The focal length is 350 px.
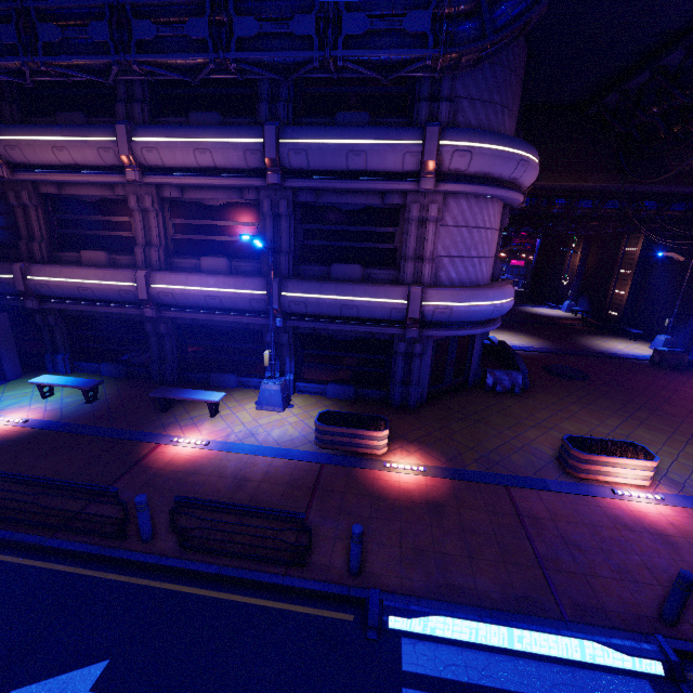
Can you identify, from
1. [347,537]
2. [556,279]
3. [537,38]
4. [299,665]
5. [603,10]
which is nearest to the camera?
[299,665]

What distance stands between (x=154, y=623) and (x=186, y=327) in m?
10.6

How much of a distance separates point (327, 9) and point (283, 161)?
3.96 meters

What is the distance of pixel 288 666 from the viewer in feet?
17.6

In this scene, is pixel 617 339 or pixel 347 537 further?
pixel 617 339

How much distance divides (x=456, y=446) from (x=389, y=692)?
6.81m

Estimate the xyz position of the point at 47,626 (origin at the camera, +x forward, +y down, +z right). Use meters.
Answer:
(5.75, 4.65, -4.97)

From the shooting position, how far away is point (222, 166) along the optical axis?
11.3 m

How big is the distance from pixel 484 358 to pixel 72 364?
2027 cm

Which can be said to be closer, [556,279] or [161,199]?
[161,199]

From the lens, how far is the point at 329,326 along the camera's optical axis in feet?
40.9

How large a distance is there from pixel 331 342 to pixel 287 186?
5749 millimetres

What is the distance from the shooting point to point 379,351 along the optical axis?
1348cm

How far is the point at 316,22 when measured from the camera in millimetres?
8398

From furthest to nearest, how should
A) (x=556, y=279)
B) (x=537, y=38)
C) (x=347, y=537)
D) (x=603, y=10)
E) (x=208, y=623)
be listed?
(x=556, y=279) → (x=537, y=38) → (x=603, y=10) → (x=347, y=537) → (x=208, y=623)

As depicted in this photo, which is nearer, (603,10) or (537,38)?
(603,10)

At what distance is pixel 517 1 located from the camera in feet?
23.7

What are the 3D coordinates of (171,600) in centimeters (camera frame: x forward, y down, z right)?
(624, 457, -315)

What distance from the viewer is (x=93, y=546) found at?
7016 mm

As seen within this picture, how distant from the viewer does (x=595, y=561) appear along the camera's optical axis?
717 cm

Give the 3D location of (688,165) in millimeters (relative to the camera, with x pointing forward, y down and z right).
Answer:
(16578, -8678, 16345)

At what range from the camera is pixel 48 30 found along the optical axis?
839 centimetres

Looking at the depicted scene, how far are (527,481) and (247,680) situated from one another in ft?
25.8
